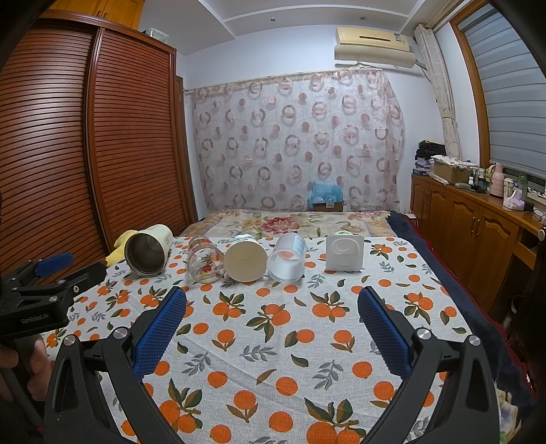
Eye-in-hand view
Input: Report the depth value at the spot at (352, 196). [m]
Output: It's about 2.10 m away.
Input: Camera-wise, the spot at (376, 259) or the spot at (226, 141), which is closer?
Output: The spot at (376, 259) sits closer.
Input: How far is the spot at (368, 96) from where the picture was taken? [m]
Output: Estimated at 1.68 m.
